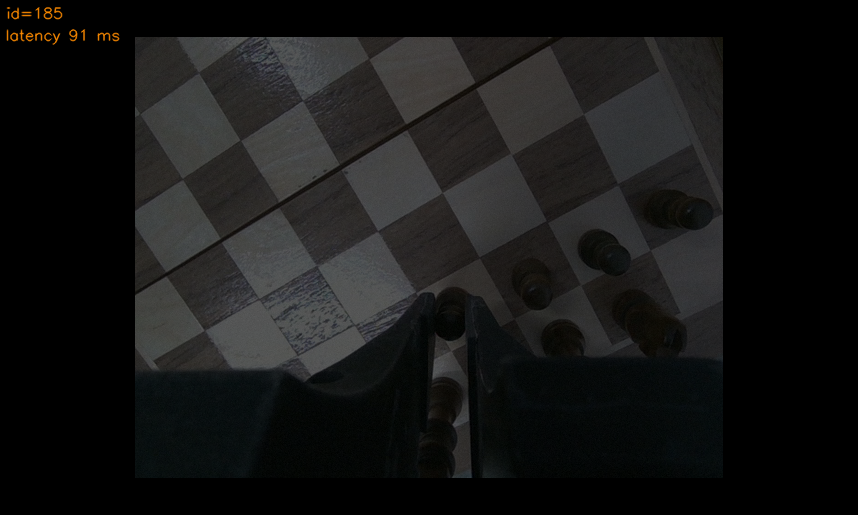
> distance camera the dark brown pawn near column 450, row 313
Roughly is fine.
about 0.14m
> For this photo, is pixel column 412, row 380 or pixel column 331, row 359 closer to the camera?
pixel column 412, row 380
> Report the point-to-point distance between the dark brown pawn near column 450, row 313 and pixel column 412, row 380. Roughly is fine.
about 0.05m
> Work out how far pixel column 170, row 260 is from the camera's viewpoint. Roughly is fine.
about 0.18m
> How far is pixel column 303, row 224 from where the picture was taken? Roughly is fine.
about 0.17m
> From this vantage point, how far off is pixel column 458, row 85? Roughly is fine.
about 0.15m
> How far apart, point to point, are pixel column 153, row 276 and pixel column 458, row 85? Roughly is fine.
about 0.15m
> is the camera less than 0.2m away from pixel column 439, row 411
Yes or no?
yes
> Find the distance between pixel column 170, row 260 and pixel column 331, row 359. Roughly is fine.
about 0.08m
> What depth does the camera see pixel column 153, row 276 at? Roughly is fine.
about 0.18m
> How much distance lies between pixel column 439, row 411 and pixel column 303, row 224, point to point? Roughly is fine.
about 0.09m
